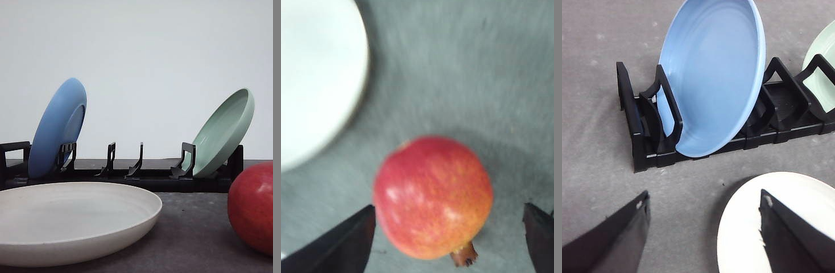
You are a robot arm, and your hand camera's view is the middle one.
**Question:** open gripper how much for the pomegranate at <433, 196> in cm?
**Answer:** 7.3 cm

**Question:** Estimate the distance between the camera and the pomegranate at <433, 196>. Answer in cm.
**Answer:** 16.3 cm

**Question:** Tell me how far it is between the pomegranate at <433, 196> and the white plate at <292, 72>. Answer in cm.
**Answer:** 21.8 cm

